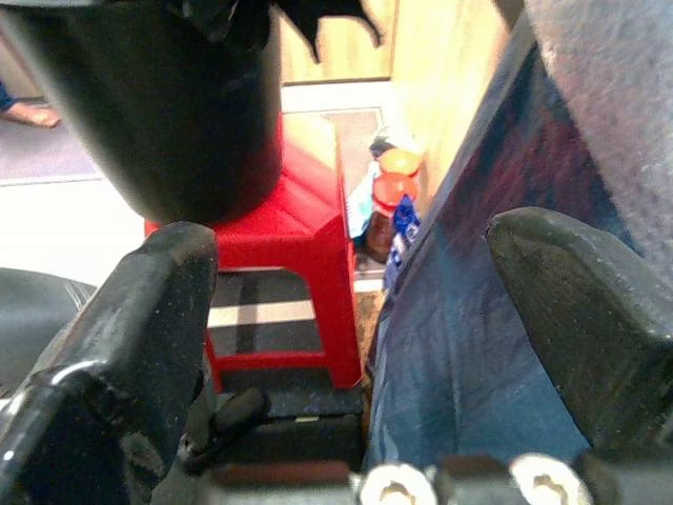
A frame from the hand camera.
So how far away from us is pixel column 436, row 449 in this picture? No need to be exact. 37 centimetres
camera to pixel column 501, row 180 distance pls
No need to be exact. 32 centimetres
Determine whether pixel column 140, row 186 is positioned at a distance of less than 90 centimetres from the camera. yes
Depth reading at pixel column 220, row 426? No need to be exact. 75 centimetres
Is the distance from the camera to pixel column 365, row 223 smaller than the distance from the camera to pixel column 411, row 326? no
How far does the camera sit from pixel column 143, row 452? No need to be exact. 6 centimetres
